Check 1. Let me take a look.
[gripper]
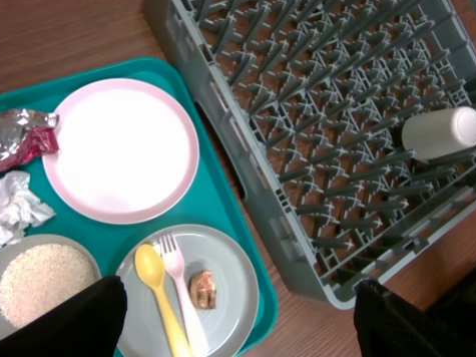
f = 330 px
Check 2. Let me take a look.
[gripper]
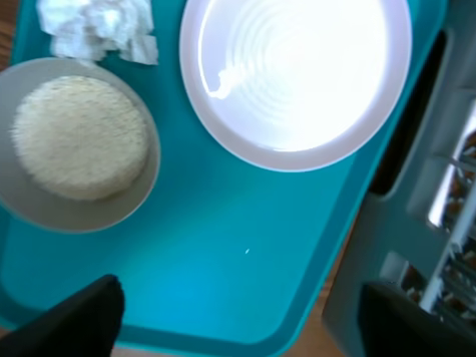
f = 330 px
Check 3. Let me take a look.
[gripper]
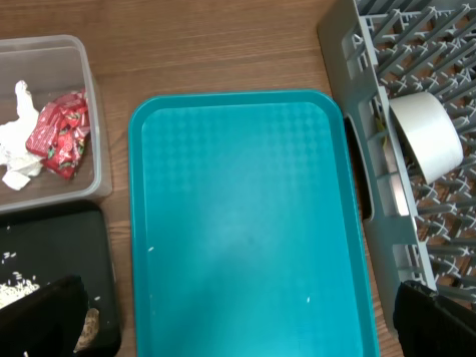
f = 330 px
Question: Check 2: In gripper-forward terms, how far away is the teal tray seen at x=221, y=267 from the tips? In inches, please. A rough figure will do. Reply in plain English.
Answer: Projected onto the approach axis, the distance from the fingertips to the teal tray seen at x=221, y=267 comes to 7 inches.

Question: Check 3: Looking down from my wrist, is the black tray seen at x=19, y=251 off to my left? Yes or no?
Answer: Yes

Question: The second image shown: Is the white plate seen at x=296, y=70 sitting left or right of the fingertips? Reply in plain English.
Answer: Measured against the claw, the white plate seen at x=296, y=70 lies right.

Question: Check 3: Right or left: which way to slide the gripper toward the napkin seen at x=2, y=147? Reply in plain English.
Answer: To grasp the napkin seen at x=2, y=147, the jaws have to slide left.

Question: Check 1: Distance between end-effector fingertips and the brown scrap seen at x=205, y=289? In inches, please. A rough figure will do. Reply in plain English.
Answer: The brown scrap seen at x=205, y=289 sits 13 inches from the gripper's fingertips.

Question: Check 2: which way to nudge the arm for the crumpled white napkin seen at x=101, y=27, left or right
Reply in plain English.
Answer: In the photo, the crumpled white napkin seen at x=101, y=27 is found to the left of the gripper.

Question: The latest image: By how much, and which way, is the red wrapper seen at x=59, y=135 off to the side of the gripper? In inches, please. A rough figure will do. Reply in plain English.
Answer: For the fingers to line up with the red wrapper seen at x=59, y=135, the hand should shift 8 inches left.

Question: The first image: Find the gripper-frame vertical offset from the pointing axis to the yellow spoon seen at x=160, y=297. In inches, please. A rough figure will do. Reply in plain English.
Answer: In the tool frame, the up-or-down offset from the tool line to the yellow spoon seen at x=160, y=297 is 9 inches down.

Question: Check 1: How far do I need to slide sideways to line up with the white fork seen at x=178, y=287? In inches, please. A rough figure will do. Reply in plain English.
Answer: Taken left-right from the claw, the white fork seen at x=178, y=287 is located 3 inches left.

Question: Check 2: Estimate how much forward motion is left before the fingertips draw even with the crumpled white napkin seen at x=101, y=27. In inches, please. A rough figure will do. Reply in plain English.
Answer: Ignoring sideways offset, the crumpled white napkin seen at x=101, y=27 is ahead of the fingertips along the gripper's pointing direction by 6 inches.

